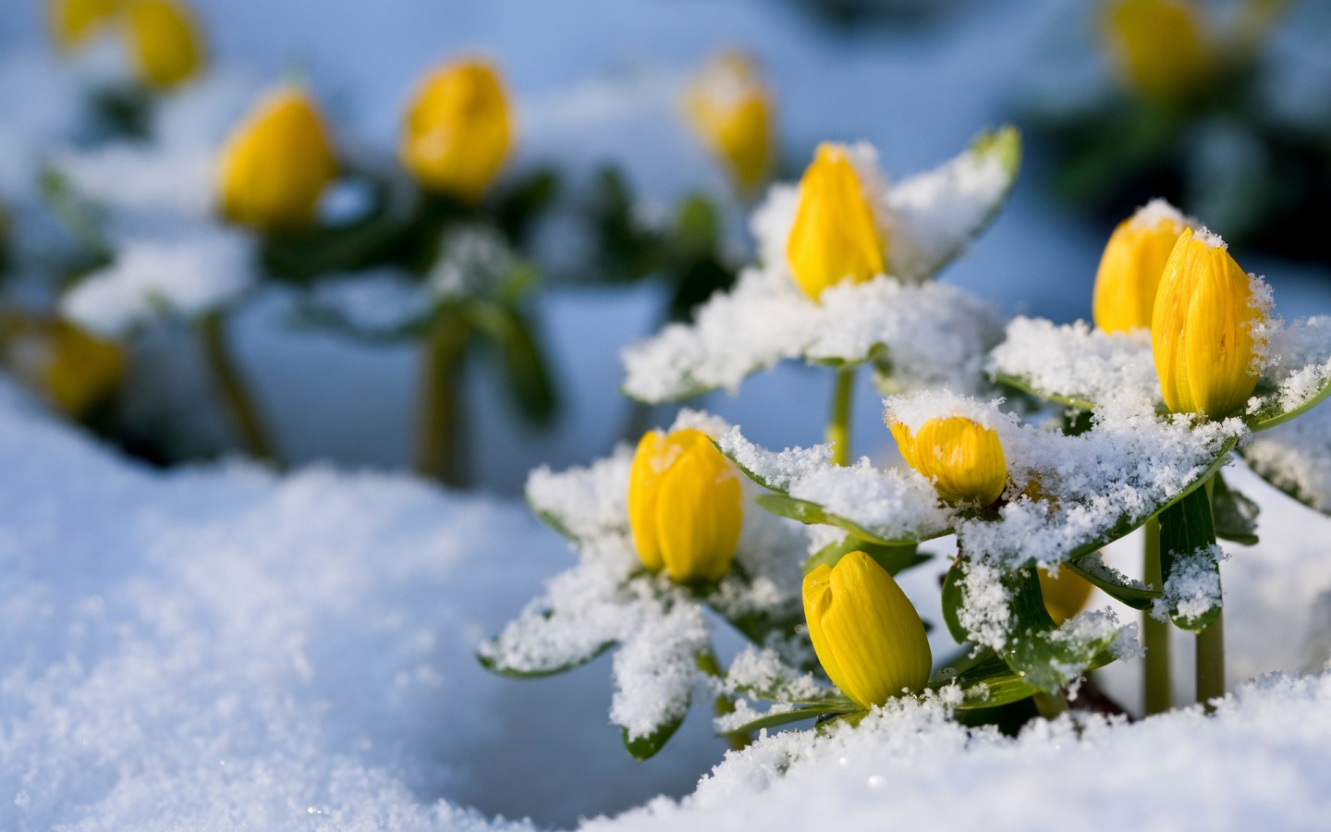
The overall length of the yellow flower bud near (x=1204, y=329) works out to 2 centimetres.
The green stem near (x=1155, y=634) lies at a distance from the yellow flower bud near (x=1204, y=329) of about 4 centimetres.
